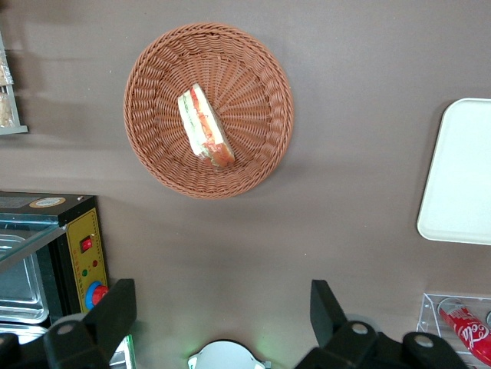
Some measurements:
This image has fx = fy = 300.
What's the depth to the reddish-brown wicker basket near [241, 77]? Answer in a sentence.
The depth is 52.7 cm.
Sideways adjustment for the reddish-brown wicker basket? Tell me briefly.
Just about 0.3 cm right.
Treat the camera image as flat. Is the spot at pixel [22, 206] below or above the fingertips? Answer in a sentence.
In the camera image, the spot at pixel [22, 206] is above the fingertips.
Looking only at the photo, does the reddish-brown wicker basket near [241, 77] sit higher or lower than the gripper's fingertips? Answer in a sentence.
In the photo, the reddish-brown wicker basket near [241, 77] appears higher than the gripper's fingertips.
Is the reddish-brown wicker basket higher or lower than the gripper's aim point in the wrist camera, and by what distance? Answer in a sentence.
Go 18.6 cm up.
